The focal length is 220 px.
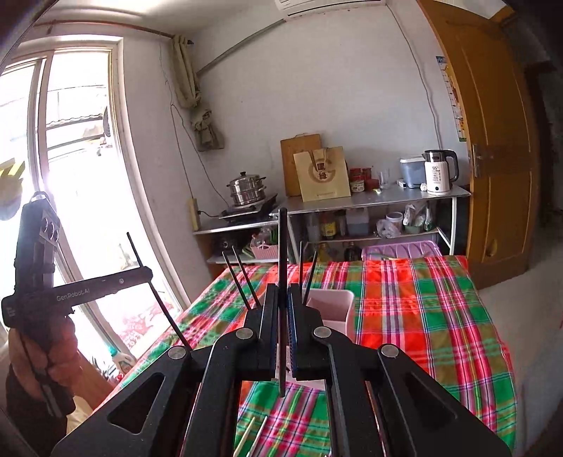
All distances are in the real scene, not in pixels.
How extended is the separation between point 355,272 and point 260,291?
27.1 cm

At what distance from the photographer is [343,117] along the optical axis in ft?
4.358

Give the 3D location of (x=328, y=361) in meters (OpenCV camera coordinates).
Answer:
(0.018, 0.046, 0.068)

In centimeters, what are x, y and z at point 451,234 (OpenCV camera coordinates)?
(102.8, -0.9, 100.1)

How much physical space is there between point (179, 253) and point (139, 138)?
2.822ft

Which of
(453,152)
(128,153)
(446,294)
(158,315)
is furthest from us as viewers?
(158,315)

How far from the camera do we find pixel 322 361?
6.8cm

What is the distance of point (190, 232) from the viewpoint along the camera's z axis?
1.511 meters

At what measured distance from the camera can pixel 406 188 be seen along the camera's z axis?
3.895 feet

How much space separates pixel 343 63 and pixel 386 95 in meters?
0.387

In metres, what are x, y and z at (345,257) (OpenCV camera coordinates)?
(0.511, 0.173, 1.646)

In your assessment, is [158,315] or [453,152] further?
[158,315]

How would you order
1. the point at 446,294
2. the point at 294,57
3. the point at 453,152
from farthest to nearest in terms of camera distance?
the point at 294,57, the point at 453,152, the point at 446,294

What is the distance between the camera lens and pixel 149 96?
1.092m

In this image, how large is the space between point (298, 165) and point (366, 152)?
53.0 centimetres

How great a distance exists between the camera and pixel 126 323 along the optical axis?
1.633 meters

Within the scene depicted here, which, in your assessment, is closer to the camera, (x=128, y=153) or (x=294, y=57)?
(x=128, y=153)

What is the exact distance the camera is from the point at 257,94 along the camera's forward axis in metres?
1.447

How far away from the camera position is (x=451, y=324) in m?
0.293

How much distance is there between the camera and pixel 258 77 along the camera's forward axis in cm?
138.0

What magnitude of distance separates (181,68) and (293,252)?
169.0cm

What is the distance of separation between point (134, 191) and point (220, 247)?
79.2 centimetres
